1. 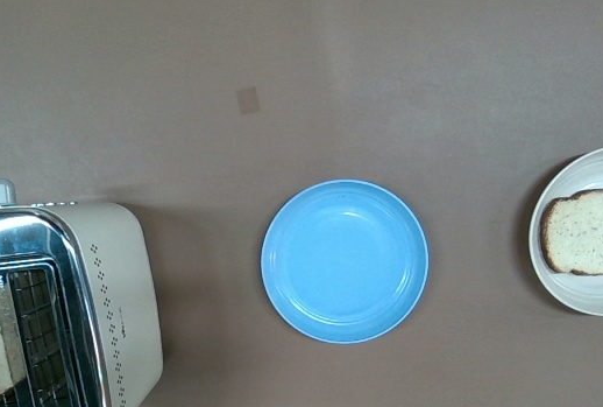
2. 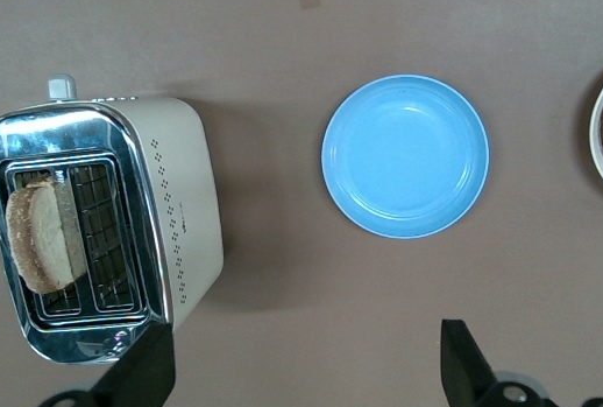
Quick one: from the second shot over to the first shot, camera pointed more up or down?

Up

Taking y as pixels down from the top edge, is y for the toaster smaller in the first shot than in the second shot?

No

